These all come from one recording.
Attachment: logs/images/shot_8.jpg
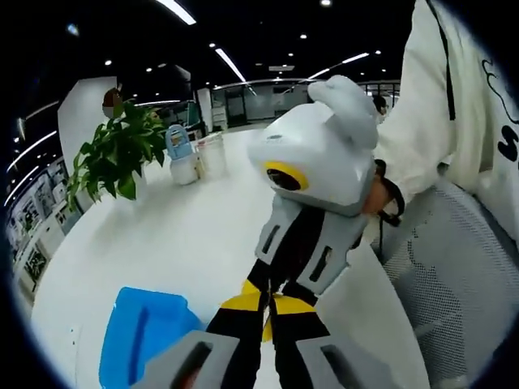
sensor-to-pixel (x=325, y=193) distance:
9.3 cm
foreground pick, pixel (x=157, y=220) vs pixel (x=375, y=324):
Pixel (x=375, y=324)
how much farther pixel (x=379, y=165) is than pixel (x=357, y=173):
5.9 cm
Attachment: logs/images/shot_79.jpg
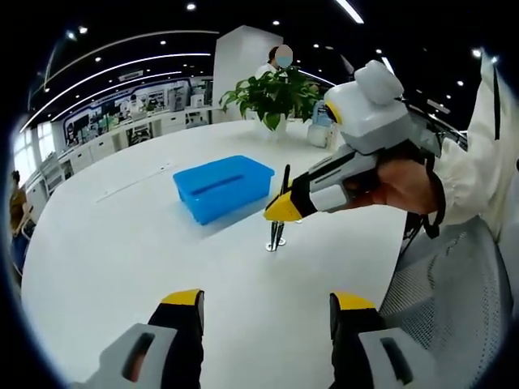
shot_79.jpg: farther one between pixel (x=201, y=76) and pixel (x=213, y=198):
Pixel (x=201, y=76)
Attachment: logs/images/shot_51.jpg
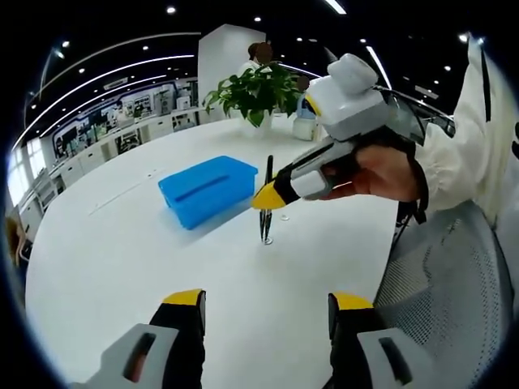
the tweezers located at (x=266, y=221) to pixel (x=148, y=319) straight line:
20.9 cm
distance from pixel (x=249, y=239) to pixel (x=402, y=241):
27.9 cm
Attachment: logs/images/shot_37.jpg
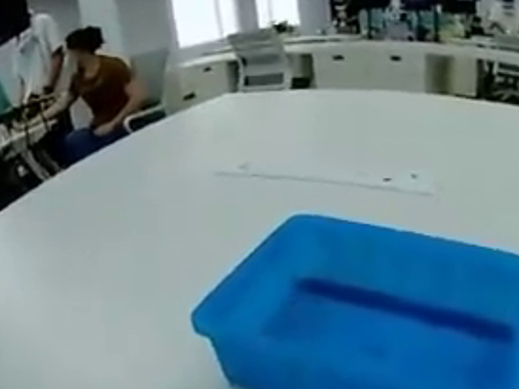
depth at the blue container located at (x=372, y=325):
23.8 cm
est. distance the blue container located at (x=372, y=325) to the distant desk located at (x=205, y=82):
326.9 cm
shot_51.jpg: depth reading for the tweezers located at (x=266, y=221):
22.8 cm
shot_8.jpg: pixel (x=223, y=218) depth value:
36.0 cm
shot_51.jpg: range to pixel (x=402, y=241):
24.3 cm
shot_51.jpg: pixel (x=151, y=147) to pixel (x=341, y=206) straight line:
86.0 cm
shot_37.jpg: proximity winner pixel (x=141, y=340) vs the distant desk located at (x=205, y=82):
Pixel (x=141, y=340)
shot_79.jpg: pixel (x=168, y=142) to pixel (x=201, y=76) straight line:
499.9 cm
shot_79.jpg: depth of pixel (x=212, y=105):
273.6 cm
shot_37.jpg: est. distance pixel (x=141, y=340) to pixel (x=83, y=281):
12.6 cm
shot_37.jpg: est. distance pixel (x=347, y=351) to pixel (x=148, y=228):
28.1 cm
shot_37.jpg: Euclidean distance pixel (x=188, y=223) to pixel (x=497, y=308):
31.4 cm
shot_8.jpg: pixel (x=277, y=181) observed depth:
10.5 cm
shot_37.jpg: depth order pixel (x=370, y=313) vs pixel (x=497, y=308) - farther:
Pixel (x=370, y=313)
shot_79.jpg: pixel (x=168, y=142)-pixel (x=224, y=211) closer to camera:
Pixel (x=224, y=211)
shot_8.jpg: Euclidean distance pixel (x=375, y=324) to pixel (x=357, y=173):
19.6 cm
